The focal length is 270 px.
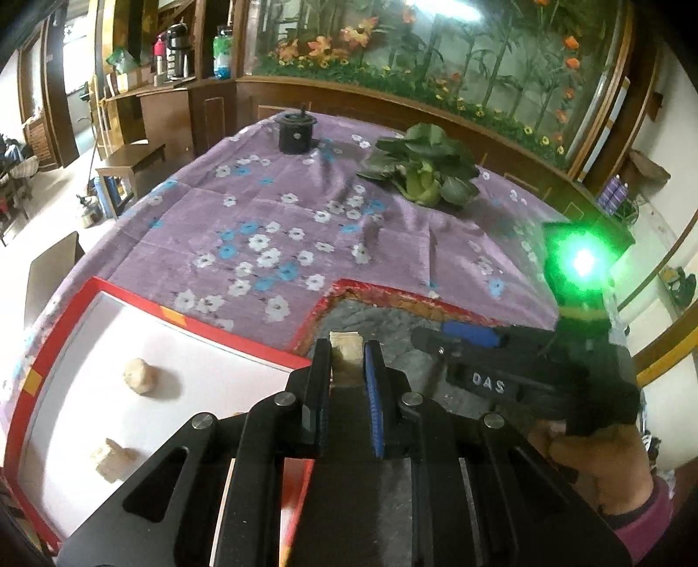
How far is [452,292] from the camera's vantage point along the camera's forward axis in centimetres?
27.9

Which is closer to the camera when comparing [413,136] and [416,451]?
[416,451]

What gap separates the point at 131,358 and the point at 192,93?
1.380 m

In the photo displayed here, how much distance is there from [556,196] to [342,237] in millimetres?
1439

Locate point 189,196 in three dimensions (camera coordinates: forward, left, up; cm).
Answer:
(31.1, 21.4, 12.1)

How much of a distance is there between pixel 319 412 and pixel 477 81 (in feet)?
4.611

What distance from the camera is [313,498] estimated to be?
137mm

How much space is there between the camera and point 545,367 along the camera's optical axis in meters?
0.102

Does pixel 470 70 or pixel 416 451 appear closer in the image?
pixel 416 451

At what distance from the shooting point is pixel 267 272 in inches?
10.18

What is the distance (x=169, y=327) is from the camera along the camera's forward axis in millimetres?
193

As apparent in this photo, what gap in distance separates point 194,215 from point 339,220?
0.185 metres

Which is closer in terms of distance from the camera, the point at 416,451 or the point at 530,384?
the point at 416,451

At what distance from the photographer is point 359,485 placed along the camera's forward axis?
149 mm

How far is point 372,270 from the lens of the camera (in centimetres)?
28.1

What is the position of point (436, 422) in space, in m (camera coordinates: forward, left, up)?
(0.067, -0.026, -0.040)

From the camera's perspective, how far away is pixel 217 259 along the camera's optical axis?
0.257 m

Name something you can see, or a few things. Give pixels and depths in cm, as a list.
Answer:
- pale beige chunk [345, 343]: 12.3 cm
- black pot [297, 132]: 39.3 cm
- purple flowered cloth [271, 217]: 30.8 cm
- leafy green vegetable [419, 167]: 33.6 cm
